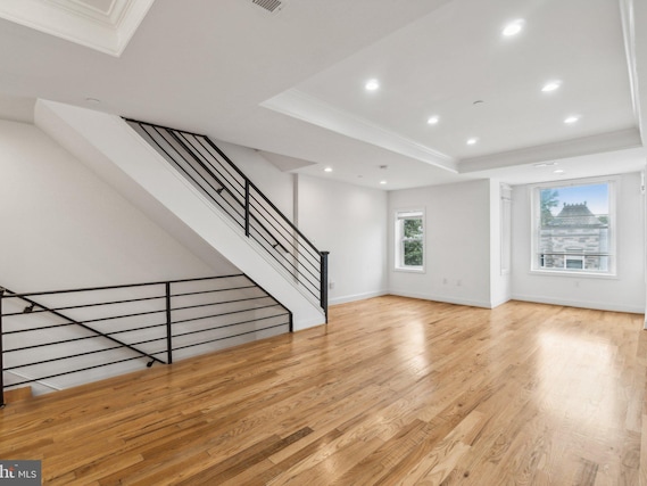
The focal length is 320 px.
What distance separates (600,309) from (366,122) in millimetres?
5805

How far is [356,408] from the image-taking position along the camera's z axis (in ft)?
8.36

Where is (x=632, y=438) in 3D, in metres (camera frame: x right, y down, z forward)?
(2.08, 1.31, 2.13)

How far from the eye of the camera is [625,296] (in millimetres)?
5751

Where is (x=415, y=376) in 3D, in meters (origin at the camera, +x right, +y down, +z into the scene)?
(0.90, 1.31, 3.13)

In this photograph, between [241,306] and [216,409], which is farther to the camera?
[241,306]

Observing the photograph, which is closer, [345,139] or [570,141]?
[345,139]

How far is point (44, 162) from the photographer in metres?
3.58

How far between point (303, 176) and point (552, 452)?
5.12 meters

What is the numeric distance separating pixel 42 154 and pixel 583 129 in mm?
6527

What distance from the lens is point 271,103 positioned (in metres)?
3.03

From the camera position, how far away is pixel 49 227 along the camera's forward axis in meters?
3.60

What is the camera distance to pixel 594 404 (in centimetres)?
257

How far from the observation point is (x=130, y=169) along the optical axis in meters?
3.13

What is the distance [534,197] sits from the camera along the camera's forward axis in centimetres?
673

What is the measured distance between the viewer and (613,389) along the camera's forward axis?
282 cm

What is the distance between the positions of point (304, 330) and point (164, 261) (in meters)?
2.17

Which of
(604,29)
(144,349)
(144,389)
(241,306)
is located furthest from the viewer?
(241,306)

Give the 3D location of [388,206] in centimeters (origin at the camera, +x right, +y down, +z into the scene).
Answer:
(161, -90, 794)

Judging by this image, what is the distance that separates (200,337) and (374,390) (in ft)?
9.95

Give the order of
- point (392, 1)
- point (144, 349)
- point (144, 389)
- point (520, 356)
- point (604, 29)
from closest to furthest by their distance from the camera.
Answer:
1. point (392, 1)
2. point (604, 29)
3. point (144, 389)
4. point (520, 356)
5. point (144, 349)

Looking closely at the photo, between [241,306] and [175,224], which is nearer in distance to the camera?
[175,224]

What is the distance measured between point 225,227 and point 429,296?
505cm
